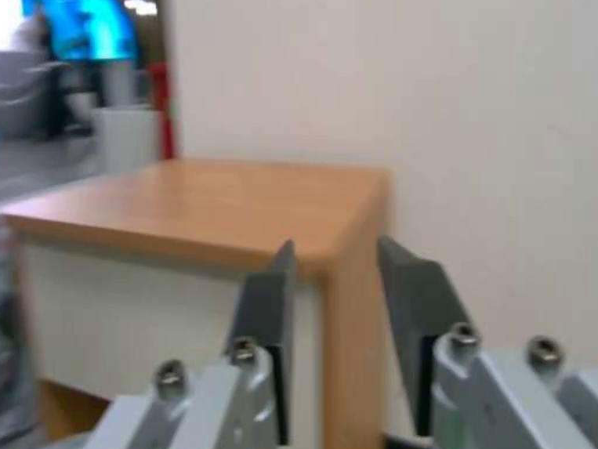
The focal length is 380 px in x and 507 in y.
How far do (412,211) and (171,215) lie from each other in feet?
1.255

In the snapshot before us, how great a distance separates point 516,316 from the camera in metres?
0.597

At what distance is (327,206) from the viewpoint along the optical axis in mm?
432

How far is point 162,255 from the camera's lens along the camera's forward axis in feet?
1.240

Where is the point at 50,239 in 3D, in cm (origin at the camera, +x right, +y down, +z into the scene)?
(-27.5, 1.2, 43.2)

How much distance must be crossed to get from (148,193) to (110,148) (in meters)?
0.675

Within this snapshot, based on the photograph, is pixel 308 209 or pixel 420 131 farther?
pixel 420 131

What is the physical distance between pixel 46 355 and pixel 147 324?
180mm

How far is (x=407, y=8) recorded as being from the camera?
22.41 inches

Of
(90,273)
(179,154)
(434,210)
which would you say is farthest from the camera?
(179,154)

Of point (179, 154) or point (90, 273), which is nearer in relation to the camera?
point (90, 273)

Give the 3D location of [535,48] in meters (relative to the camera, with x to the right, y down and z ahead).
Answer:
(0.327, -0.182, 0.520)

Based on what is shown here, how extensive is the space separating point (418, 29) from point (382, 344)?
14.50 inches

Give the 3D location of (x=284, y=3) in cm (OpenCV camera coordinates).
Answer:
(-2.2, -27.3, 63.4)

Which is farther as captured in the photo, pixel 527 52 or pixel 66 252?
pixel 527 52

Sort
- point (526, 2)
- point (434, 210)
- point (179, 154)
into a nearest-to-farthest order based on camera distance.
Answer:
point (526, 2) → point (434, 210) → point (179, 154)

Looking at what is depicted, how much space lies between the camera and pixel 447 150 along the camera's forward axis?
587mm

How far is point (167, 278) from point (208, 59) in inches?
16.48

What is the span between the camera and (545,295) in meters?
0.576

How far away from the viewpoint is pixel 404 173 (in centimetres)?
61.7

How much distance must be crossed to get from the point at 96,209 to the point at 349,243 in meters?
0.291

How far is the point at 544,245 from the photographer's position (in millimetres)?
563

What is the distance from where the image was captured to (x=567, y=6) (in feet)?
1.636
